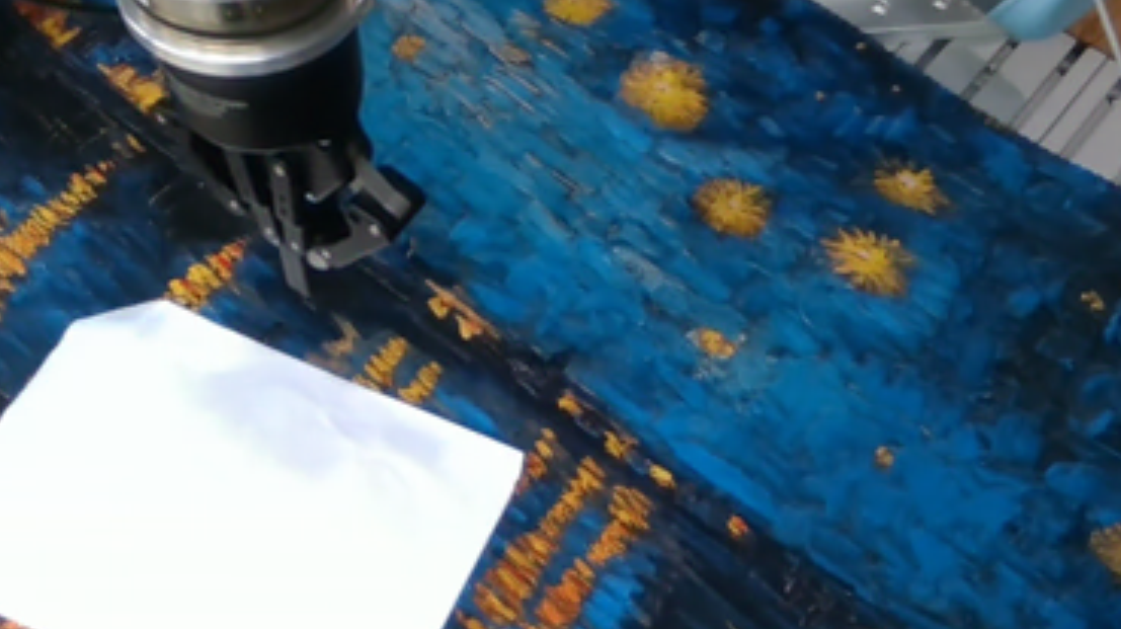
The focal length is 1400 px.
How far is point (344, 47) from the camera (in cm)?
51.3
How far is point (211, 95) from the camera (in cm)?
50.4
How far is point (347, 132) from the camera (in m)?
0.54
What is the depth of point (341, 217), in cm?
60.4
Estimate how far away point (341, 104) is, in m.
0.53
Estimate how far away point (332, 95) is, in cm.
52.0
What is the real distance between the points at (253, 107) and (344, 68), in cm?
3.8
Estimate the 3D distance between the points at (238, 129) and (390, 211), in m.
0.07
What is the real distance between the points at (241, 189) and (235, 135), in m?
0.07
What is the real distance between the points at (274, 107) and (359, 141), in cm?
5.0
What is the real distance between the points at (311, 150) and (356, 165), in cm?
1.9
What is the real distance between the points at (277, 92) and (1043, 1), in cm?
55.3
